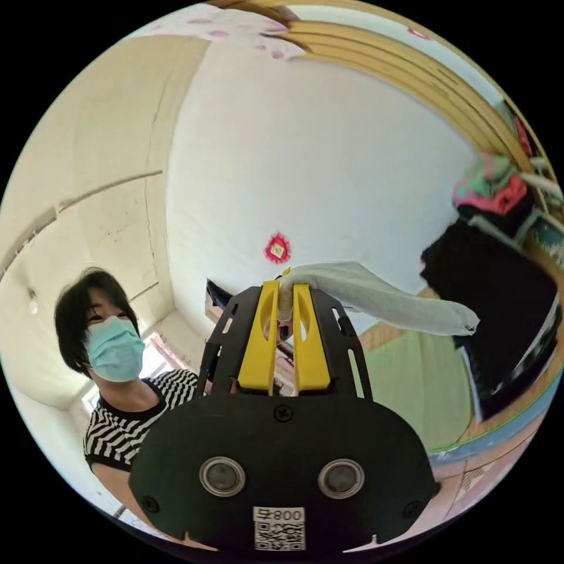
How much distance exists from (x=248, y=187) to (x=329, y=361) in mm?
1216

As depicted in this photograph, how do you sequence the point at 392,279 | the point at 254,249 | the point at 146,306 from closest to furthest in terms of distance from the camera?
1. the point at 392,279
2. the point at 254,249
3. the point at 146,306

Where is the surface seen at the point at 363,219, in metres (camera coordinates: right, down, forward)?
(0.453, -0.380, 0.820)

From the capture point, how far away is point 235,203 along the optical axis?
1.121 metres

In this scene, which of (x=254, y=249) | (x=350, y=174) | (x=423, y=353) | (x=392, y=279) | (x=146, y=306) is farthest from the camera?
(x=146, y=306)

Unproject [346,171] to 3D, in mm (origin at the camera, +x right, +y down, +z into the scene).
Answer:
(339, -616, 719)

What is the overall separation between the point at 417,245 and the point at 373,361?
0.727 meters

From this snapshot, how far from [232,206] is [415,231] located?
1.243m

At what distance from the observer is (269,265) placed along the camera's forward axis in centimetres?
128.5

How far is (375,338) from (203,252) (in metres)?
1.704

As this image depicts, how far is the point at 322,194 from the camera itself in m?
0.851

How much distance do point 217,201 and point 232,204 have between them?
164 millimetres

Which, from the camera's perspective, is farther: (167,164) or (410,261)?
(167,164)

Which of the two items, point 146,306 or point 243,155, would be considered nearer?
point 243,155

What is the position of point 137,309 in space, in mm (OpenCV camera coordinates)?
(-2287, 352, 1950)

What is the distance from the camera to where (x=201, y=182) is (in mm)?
1131

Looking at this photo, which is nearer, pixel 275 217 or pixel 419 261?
pixel 419 261

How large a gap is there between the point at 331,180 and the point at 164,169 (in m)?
1.652

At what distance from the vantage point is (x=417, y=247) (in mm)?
746

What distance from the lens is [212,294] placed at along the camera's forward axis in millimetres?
1722

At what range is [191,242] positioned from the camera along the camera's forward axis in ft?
5.119

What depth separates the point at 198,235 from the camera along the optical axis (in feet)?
4.780

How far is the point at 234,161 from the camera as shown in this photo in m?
0.939
